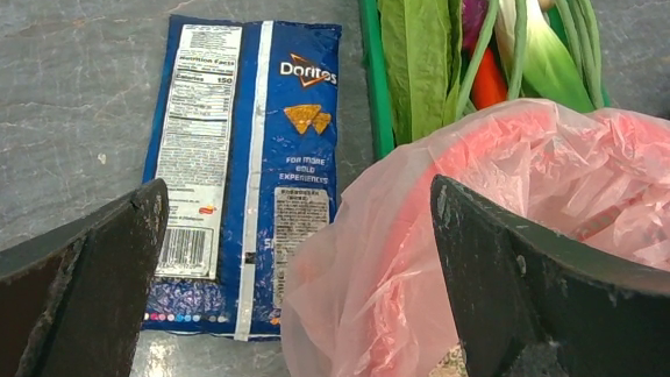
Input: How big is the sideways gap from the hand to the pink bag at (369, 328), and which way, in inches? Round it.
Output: right 1
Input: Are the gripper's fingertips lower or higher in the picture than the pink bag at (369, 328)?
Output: higher
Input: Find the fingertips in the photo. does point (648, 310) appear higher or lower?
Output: lower
